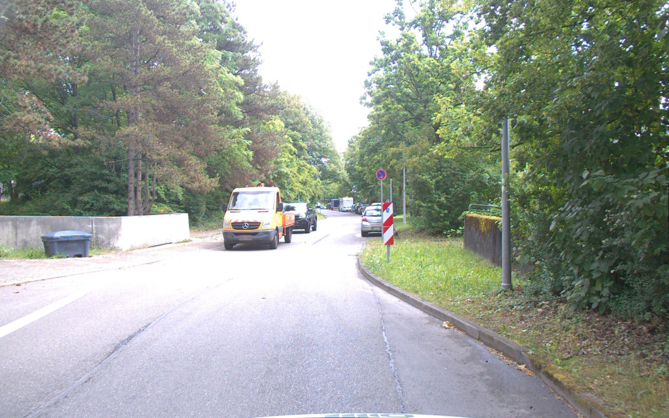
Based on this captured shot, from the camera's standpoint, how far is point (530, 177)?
8.33m

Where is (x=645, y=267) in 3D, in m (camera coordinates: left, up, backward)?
(-3.24, -0.62, -5.96)

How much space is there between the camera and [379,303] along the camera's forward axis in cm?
919

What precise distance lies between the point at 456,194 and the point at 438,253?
11805 millimetres

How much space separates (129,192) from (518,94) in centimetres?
2462

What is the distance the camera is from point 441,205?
23.6 meters

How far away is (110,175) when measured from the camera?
2824 cm

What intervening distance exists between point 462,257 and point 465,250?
1300 mm

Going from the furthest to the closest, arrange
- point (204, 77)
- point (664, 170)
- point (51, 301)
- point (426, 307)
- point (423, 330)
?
1. point (204, 77)
2. point (51, 301)
3. point (426, 307)
4. point (423, 330)
5. point (664, 170)

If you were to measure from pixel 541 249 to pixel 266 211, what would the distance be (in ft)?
45.6

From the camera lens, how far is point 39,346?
6.26 metres

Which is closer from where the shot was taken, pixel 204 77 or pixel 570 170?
pixel 570 170

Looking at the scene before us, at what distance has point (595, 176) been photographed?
694 cm

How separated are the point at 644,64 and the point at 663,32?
2405 mm

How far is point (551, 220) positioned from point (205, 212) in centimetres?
2954

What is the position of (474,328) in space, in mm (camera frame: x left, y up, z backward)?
(-1617, -1410, -6777)

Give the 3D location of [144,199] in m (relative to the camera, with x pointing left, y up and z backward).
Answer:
(9.78, 0.29, -28.11)

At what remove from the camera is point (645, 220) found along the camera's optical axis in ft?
18.8

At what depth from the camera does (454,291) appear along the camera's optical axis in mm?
9382

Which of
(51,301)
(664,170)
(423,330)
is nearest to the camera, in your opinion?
(664,170)

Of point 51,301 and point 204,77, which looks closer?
point 51,301

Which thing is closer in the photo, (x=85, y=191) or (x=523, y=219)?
(x=523, y=219)

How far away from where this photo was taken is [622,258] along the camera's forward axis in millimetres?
6548
